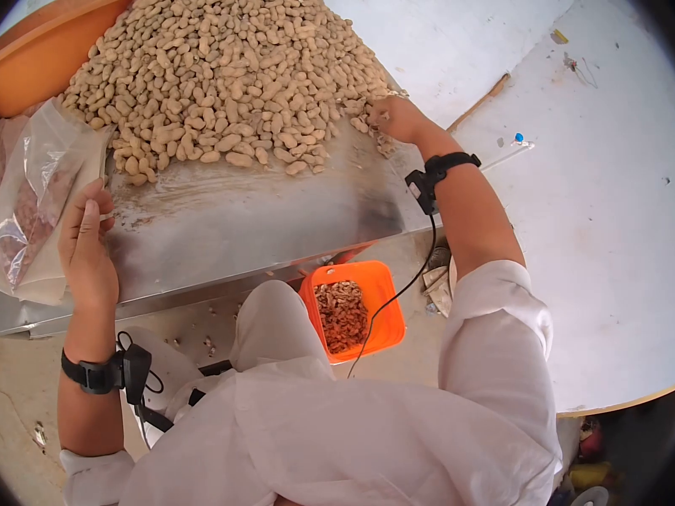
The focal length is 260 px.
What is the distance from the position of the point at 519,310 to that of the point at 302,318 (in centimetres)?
45.1

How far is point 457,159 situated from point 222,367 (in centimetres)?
60.0

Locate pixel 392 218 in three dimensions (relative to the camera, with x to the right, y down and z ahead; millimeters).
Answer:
(93, -58, 428)

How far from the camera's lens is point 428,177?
1.083 feet

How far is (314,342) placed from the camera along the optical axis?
1.764 feet

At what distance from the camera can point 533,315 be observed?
0.578 feet

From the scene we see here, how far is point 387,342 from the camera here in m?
0.902

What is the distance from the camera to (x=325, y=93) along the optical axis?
39.6 cm

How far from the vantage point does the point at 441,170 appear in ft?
1.012

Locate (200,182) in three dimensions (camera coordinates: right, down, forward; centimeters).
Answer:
(-17.3, -9.0, 28.6)

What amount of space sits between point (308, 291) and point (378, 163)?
0.482 meters

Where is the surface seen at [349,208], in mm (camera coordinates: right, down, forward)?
(18, -66, 374)

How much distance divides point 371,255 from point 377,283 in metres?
0.625

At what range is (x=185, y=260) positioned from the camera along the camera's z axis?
24.7cm

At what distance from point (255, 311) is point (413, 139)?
453mm

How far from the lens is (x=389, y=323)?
905mm

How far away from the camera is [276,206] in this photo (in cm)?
31.6
